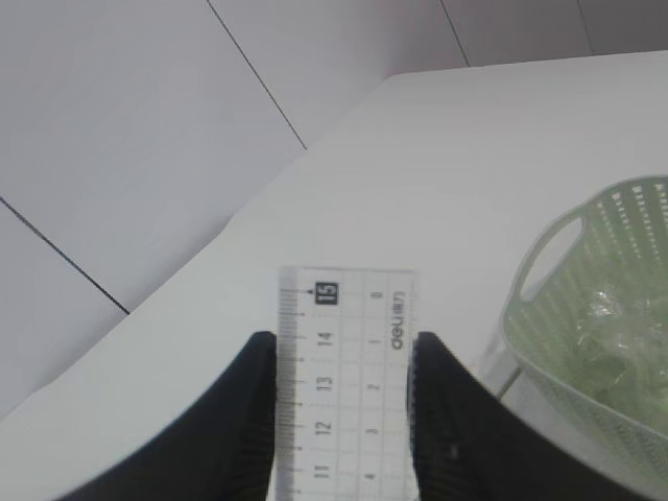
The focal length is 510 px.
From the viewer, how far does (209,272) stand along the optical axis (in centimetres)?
74.9

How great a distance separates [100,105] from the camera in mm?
721

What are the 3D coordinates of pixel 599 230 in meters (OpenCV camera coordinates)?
(0.169, -0.002, 0.329)

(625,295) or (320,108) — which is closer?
(625,295)

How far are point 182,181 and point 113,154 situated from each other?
0.350 feet

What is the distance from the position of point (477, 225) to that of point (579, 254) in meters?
0.185

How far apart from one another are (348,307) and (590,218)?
0.878ft

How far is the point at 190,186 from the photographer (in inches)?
32.21

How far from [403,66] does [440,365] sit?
38.06 inches

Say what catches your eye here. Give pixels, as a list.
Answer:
- clear ruler (347, 365)

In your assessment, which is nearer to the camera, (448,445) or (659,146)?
(448,445)

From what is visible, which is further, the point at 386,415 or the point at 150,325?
the point at 150,325

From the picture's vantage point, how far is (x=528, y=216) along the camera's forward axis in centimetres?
48.1

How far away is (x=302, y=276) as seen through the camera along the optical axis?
0.112 m

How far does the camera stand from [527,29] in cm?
115.6

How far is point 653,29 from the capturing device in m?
1.147

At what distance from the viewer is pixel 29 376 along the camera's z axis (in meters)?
0.756

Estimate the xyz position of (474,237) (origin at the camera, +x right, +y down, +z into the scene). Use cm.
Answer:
(13.6, 0.4, 49.9)
